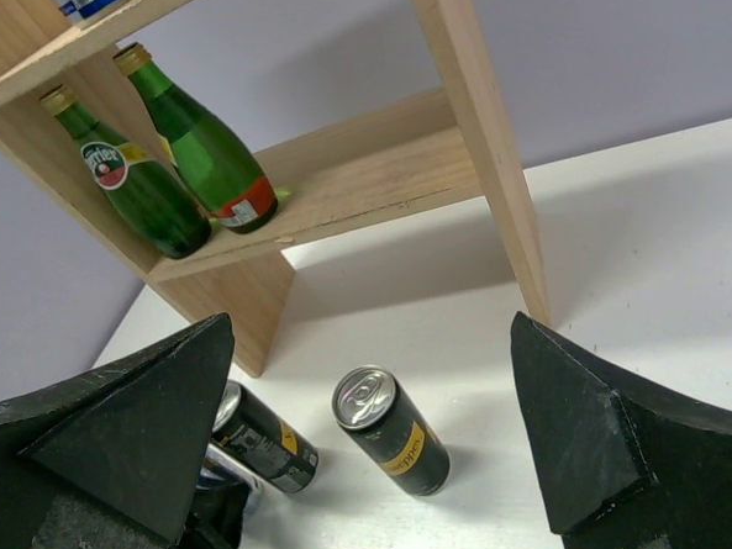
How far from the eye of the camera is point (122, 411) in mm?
92

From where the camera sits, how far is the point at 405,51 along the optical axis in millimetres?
626

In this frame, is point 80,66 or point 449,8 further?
point 80,66

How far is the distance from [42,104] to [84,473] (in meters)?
0.46

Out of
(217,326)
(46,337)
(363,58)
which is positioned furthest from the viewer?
(46,337)

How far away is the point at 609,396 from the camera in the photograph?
82 millimetres

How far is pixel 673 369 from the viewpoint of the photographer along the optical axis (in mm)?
423

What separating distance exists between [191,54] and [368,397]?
1.882ft

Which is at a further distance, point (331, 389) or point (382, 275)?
point (382, 275)

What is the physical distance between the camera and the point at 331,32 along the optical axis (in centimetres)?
62.9

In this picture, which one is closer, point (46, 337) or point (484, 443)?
point (484, 443)

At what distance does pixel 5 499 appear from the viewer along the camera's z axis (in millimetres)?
66

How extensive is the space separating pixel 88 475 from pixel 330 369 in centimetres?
54.1

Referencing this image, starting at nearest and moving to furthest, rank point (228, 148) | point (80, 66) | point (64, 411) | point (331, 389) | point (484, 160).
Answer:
point (64, 411), point (484, 160), point (228, 148), point (80, 66), point (331, 389)

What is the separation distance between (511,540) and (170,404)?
1.241ft

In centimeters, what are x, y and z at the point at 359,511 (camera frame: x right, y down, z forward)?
(-0.6, 23.0, 47.2)

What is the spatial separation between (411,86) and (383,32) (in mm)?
79

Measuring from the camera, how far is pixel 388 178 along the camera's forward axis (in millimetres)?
445

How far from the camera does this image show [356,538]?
0.46 m

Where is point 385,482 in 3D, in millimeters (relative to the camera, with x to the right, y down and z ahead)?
(20, 206, 480)

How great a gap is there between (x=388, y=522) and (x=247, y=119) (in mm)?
593

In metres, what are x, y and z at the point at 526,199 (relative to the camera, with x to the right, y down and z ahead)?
(0.185, -0.087, 0.551)

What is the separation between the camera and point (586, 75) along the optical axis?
0.60 m
